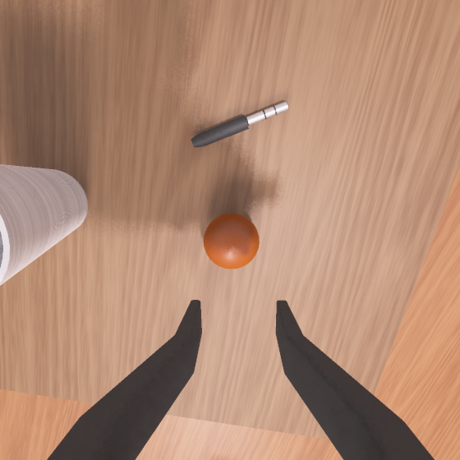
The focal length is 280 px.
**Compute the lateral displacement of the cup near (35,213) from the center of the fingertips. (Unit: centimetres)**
10.8 cm to the left

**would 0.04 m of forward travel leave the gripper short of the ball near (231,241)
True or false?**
True

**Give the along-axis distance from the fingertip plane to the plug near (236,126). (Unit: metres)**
0.096 m

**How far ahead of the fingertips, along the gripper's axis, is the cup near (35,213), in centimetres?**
3.7 cm

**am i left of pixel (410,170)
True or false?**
True

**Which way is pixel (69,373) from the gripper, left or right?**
Left

